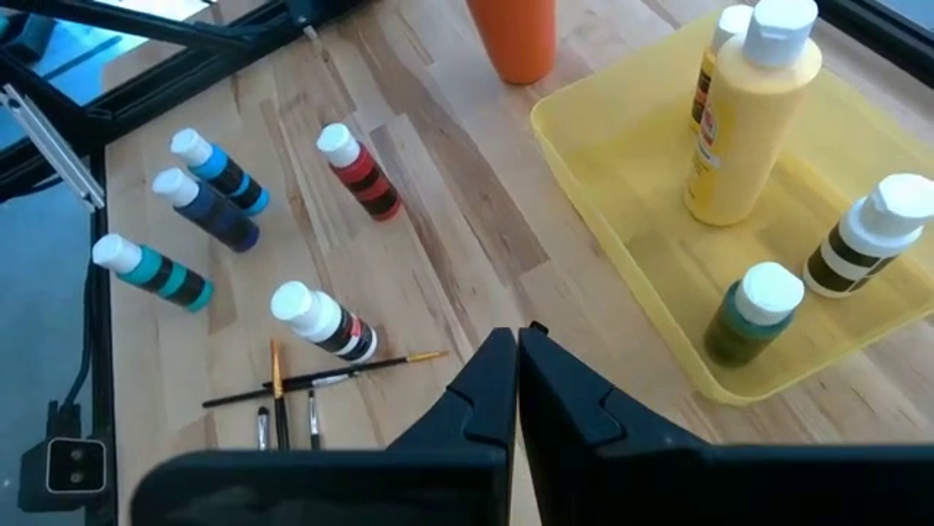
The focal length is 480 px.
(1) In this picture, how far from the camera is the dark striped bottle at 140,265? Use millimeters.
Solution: about 388mm
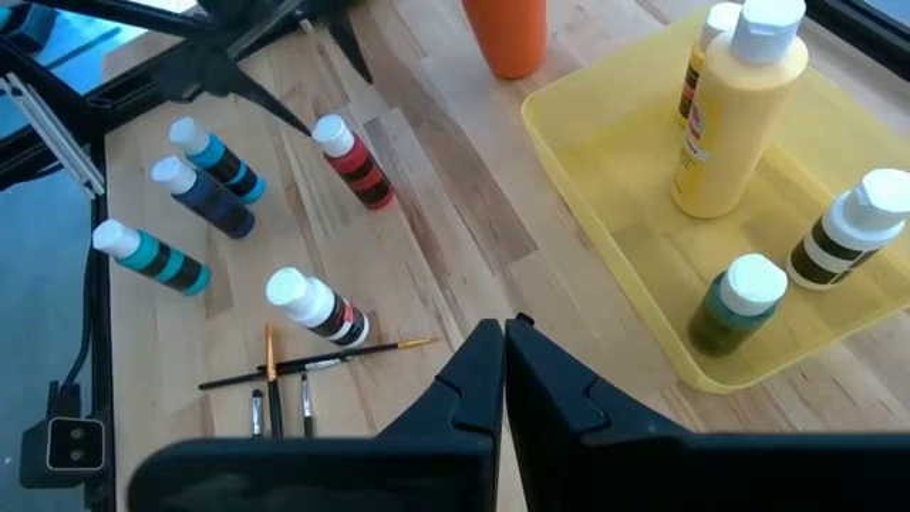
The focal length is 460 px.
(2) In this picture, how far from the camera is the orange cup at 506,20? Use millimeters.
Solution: about 396mm
